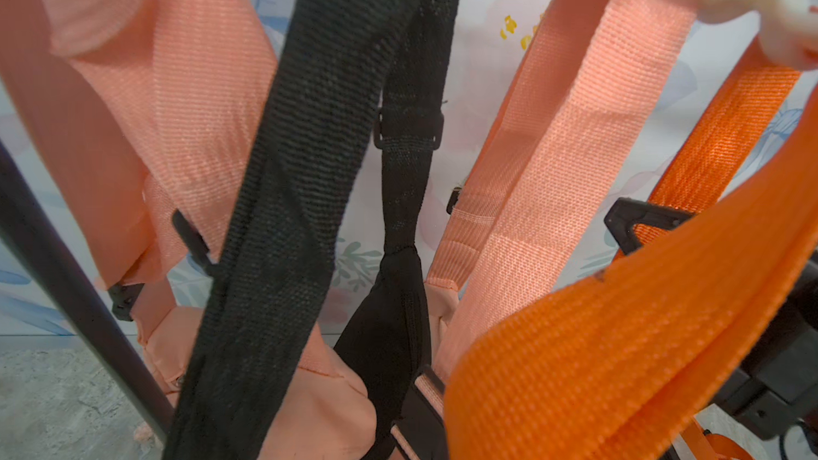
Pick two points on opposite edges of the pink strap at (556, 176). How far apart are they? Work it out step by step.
True size ≈ 3.3 cm
Edges: (528, 162), (602, 199)
Size in pixels = √((602 - 528)² + (199 - 162)²) = 83 px
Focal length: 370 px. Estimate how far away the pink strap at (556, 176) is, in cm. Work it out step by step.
Distance = focal length · true size / size in pixels = 370 · 3.3 / 83 = 14.7 cm
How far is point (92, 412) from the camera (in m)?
0.371
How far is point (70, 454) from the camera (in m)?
0.346
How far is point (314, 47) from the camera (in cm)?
6.7
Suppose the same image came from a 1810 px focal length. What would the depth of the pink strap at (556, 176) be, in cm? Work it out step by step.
Distance = focal length · true size / size in pixels = 1810 · 3.3 / 83 = 72.0 cm
